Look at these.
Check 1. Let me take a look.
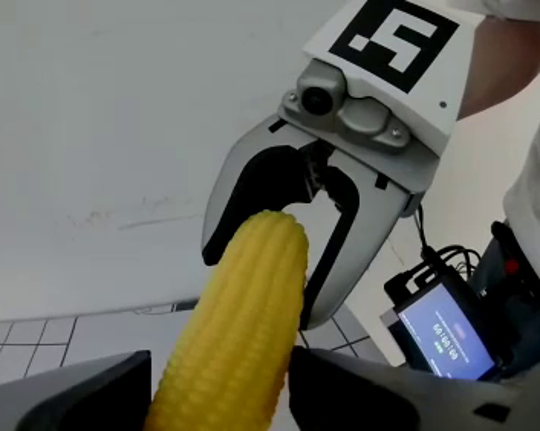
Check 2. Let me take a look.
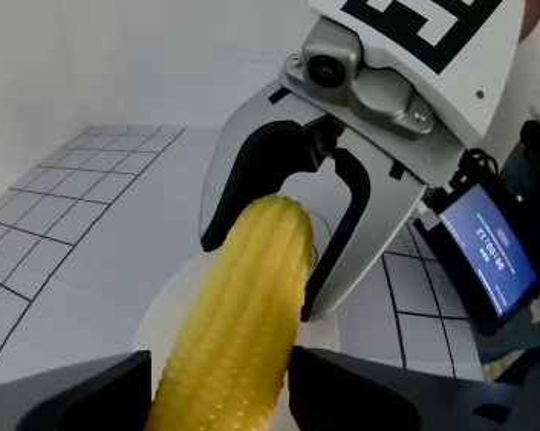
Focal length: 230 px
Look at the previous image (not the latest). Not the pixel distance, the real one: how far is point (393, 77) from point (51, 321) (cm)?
43.7 centimeters or so.
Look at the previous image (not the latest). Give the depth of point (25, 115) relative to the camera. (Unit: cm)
It's roughly 13.9 centimeters from the lens.
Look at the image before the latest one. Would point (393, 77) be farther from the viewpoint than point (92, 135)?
No.
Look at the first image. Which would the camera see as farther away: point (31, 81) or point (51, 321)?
It would be point (51, 321).
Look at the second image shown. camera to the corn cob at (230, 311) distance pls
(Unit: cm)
9.1 centimeters.
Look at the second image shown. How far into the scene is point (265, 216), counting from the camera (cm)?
That's 12.1 centimeters.
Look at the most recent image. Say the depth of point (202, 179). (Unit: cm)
28.9 centimeters or so.
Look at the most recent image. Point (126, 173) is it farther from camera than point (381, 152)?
Yes.
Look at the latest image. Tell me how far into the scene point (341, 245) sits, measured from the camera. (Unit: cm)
It's 11.0 centimeters away.
